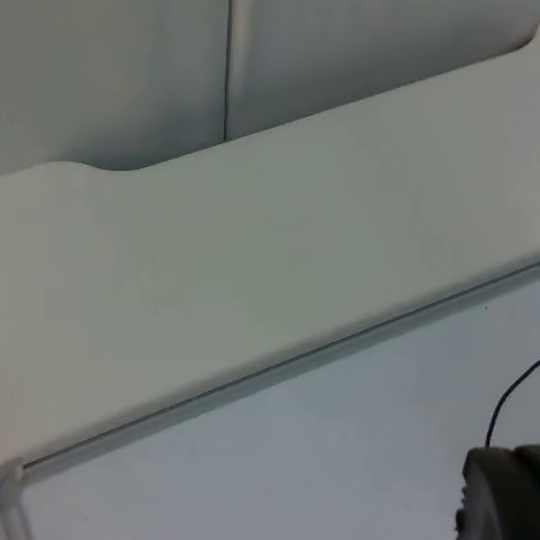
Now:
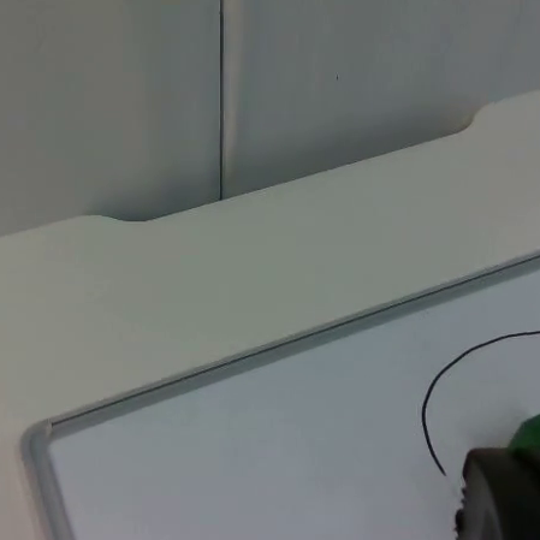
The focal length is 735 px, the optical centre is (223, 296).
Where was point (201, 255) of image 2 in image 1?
[206, 222]
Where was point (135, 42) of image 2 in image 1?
out of view
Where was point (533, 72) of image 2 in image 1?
out of view
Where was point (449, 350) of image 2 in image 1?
[518, 358]
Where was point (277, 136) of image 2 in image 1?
[300, 57]
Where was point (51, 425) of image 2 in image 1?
[22, 467]
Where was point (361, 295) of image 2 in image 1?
[407, 279]
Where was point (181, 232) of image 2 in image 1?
[180, 189]
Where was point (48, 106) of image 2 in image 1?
[3, 29]
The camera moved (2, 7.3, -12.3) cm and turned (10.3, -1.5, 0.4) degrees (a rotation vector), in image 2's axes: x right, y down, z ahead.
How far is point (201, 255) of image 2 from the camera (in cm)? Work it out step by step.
Same point in image 1: (206, 222)
Lens distortion: small
Without the rotation = (206, 222) rotated by (-10.3, 1.5, -0.4) degrees = (225, 355)
Parallax in y = 355 − 255 = 100 px
Pixels from centre = 355 − 296 = 59 px
Depth = (focal length × move down − pixels from centre × move ahead) ÷ parallax = (735 × 7.3 − 59 × (-12.3)) ÷ 100 = (5365.5 − (-725.7)) ÷ 100 = 6091.2 ÷ 100 = 60.9 cm
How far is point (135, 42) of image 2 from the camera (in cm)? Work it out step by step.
Same point in image 1: out of view, so can't triangulate
Estimated depth ≈ 55.4 cm
